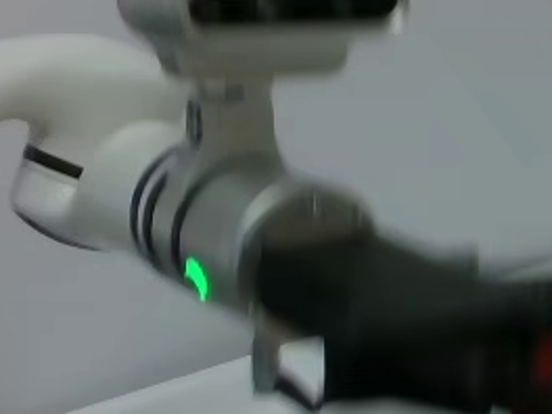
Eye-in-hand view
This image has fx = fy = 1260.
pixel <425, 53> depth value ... 88 cm
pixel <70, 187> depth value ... 55 cm
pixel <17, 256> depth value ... 85 cm
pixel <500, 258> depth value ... 91 cm
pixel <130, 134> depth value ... 54 cm
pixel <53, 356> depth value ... 86 cm
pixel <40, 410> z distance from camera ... 87 cm
